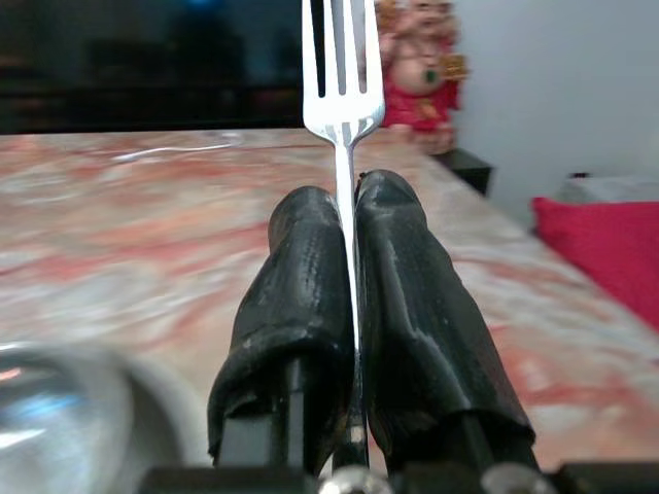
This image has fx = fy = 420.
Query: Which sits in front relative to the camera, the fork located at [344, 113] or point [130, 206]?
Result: the fork located at [344, 113]
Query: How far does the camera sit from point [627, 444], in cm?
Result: 22.8 centimetres
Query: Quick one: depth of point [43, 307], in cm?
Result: 31.5 centimetres
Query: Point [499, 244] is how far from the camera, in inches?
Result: 17.0 inches
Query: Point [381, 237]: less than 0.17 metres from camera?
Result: yes
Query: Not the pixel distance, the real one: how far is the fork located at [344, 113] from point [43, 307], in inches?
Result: 12.1 inches
